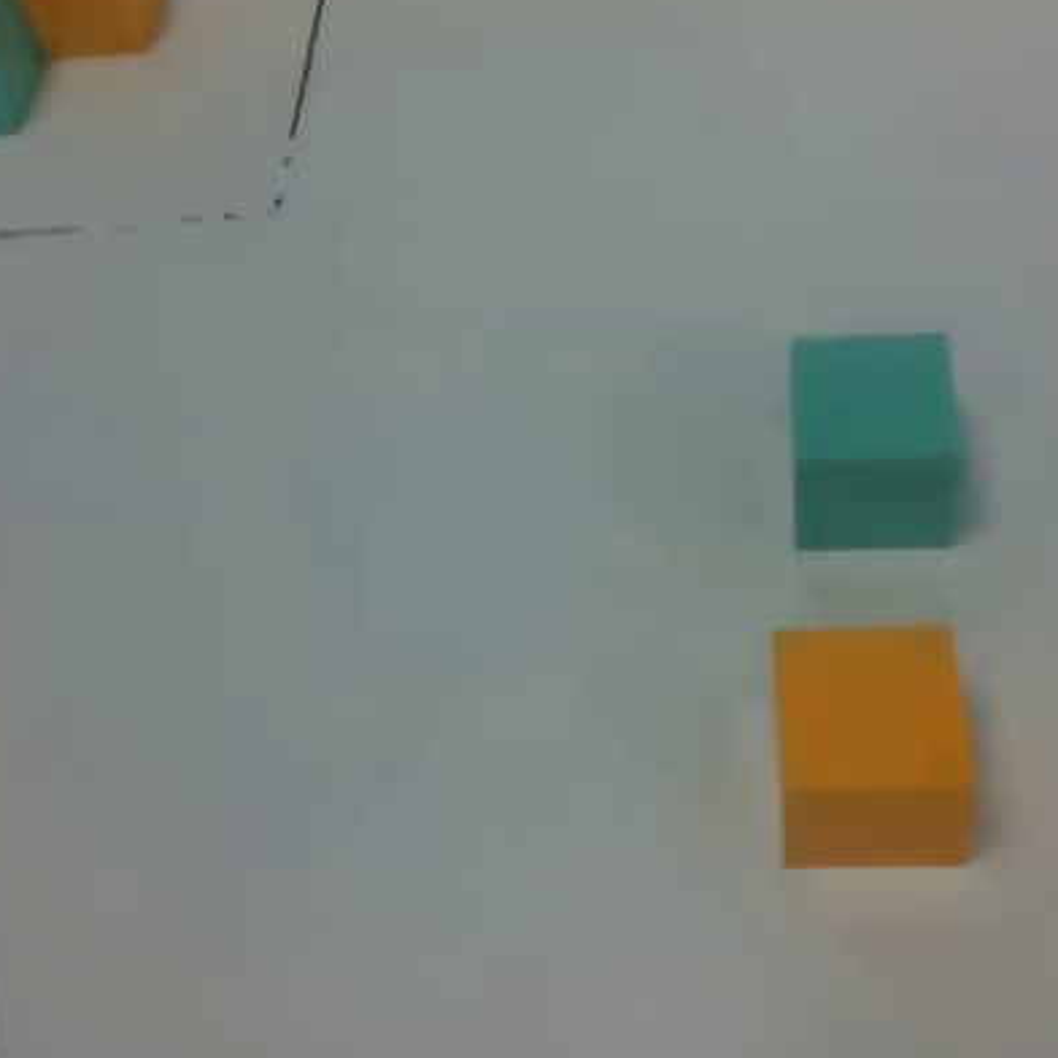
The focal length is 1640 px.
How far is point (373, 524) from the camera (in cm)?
44.0
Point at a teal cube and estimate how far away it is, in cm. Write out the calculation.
Position in the image: (875, 398)
Opposite edges: (876, 336), (881, 546)
Apparent size = √((881 - 876)² + (546 - 336)²) = 210 px
Real size ≈ 5.2 cm
Distance from the camera = focal length · real size / apparent size = 1640 · 5.2 / 210 = 40.6 cm
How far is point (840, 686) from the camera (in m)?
0.354
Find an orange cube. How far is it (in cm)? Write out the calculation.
Position in the image: (875, 748)
Opposite edges: (872, 630), (877, 865)
Apparent size = √((877 - 872)² + (865 - 630)²) = 235 px
Real size ≈ 5.1 cm
Distance from the camera = focal length · real size / apparent size = 1640 · 5.1 / 235 = 35.6 cm
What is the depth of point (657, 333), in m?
0.469
